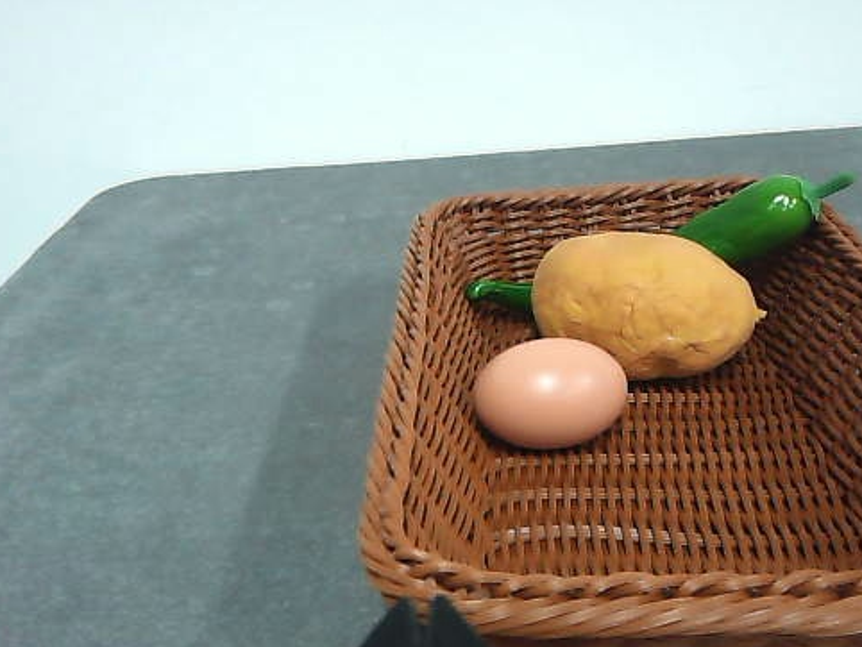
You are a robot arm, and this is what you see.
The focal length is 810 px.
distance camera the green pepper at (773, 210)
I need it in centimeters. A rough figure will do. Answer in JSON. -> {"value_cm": 36}
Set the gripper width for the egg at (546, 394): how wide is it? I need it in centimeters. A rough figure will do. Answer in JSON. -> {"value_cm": 6}
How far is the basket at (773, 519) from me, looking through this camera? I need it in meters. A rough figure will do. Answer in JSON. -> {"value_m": 0.29}
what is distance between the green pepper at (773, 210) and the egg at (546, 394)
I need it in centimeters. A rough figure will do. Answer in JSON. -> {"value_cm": 15}
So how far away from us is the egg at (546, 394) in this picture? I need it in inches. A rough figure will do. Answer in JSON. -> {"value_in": 12}
